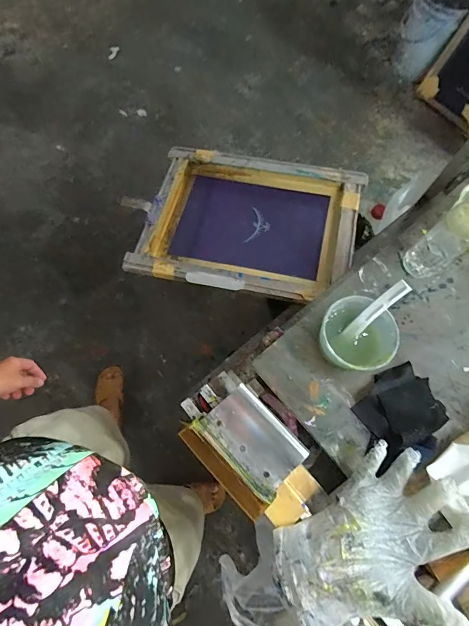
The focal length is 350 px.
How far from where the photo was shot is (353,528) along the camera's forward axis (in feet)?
1.489

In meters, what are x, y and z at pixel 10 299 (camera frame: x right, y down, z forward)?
(-1.026, -0.060, 1.604)

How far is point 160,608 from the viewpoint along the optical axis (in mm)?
336

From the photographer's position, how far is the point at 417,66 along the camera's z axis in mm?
1899

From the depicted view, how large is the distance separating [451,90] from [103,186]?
6.195 ft

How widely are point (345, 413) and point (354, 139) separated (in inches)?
70.93

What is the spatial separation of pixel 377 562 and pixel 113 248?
1.499m

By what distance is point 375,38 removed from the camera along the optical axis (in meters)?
2.181

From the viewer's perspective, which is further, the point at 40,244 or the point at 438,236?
the point at 40,244

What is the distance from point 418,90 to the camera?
1917 mm

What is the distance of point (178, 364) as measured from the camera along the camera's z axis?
4.940 ft

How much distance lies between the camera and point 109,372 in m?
1.364

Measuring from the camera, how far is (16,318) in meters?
1.570

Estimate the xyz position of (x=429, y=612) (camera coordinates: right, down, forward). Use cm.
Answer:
(22.4, 34.4, 40.3)

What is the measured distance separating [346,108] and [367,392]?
1.898m

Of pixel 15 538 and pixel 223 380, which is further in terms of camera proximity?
pixel 223 380

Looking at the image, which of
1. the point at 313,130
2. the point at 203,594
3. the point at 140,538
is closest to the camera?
the point at 140,538

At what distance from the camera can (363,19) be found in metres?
2.164

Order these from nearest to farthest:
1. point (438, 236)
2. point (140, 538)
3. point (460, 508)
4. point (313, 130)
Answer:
point (140, 538) → point (460, 508) → point (438, 236) → point (313, 130)

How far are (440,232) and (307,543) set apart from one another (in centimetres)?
50.3

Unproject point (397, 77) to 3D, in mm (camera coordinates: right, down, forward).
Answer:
(905, -1311, 1952)

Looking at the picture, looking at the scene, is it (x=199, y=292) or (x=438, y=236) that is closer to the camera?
(x=438, y=236)

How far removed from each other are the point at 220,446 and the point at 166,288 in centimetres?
107.5
